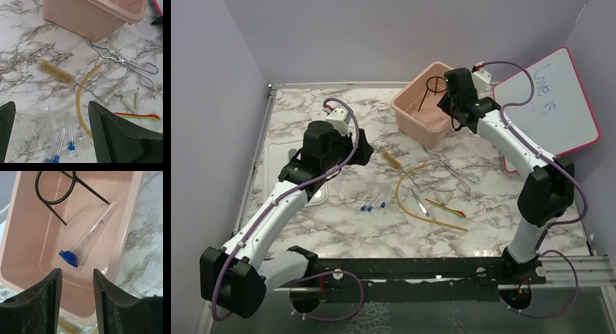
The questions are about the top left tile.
Measure the sideways offset of the tan rubber tube at x=78, y=98 from the jaws. Measure in inches. Tell me briefly. -> 2.1 inches right, approximately.
How far in front of the tool tip does the rainbow spatula at x=137, y=116 sit along the gripper's pointing direction, ignoring sideways offset? Measure in inches. Tell me briefly. -> 4.6 inches.
Would a 3 inches advance of the TCP along its approach vector fall short of the bristle brush at x=57, y=71? -> Yes.
Advance the TCP 2.7 inches along its approach direction: would it remain short of the tan rubber tube at x=78, y=98? -> Yes.
Compared with the jaws, is the rainbow spatula at x=137, y=116 on the left or the right? Tell me briefly. -> My answer: right.
